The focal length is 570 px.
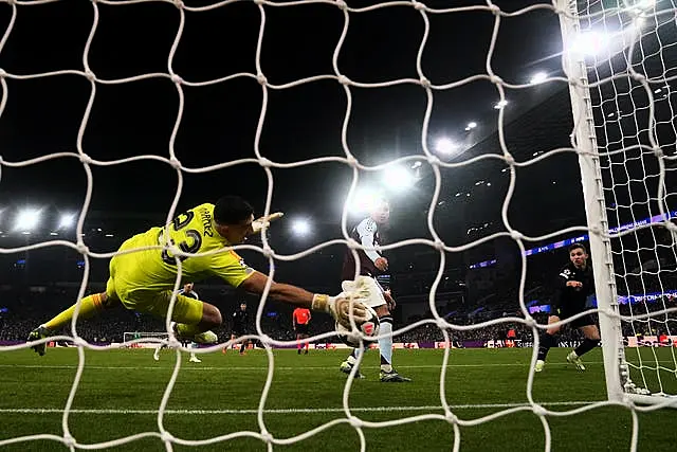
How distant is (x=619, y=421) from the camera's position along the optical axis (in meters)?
2.50

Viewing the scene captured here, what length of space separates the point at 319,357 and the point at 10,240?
23953 millimetres

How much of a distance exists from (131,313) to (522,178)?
62.8ft

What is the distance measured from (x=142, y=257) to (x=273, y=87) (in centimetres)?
190

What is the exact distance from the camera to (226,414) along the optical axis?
286 centimetres

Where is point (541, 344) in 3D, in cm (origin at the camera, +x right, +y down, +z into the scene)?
(218, 128, 619)

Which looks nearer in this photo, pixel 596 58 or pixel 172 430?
pixel 172 430

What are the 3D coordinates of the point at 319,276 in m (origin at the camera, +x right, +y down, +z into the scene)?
(-0.98, 2.68, 30.31)

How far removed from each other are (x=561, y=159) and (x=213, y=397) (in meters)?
20.0

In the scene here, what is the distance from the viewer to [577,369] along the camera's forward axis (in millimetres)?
6066

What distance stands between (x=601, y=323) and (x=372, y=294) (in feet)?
7.41

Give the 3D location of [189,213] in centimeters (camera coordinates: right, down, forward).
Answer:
(-92, -8, 356)

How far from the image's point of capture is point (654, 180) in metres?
15.4

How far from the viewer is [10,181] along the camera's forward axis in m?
22.5

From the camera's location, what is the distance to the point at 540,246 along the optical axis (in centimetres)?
2733

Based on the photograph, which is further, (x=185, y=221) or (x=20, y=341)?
(x=20, y=341)

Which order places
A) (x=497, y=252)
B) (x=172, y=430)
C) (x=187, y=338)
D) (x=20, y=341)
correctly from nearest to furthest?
(x=172, y=430), (x=187, y=338), (x=20, y=341), (x=497, y=252)

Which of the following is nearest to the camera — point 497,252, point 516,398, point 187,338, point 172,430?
point 172,430

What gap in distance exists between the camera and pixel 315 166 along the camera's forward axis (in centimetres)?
2241

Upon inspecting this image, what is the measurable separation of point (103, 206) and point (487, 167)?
17.0m

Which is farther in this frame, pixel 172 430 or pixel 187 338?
pixel 187 338

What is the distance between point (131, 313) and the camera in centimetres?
2792

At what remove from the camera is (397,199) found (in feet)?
88.2
